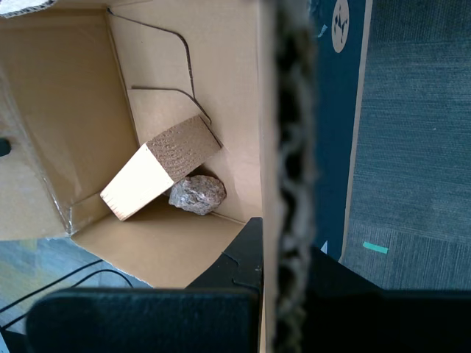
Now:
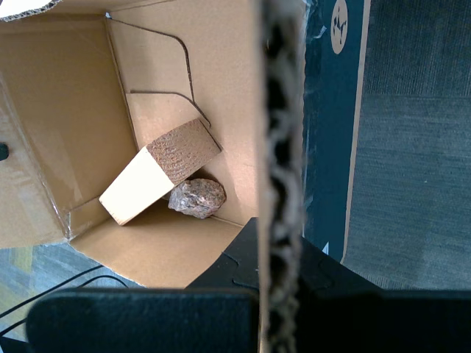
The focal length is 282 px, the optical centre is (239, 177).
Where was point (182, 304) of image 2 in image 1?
on the gripper
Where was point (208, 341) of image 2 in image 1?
on the gripper
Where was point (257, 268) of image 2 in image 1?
on the gripper
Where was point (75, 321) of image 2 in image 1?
on the gripper
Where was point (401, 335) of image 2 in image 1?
on the gripper
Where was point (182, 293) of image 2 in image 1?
on the gripper
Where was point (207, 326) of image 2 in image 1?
on the gripper
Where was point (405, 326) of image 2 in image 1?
on the gripper
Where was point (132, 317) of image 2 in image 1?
on the gripper
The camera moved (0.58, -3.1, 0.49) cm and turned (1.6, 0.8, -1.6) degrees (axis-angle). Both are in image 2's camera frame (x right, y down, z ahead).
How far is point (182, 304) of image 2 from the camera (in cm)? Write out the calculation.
In image 1: it moves with the camera, so can't triangulate
Estimated depth ≈ 3.2 cm
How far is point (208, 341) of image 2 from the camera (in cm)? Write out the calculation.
In image 1: it moves with the camera, so can't triangulate
Estimated depth ≈ 3.5 cm
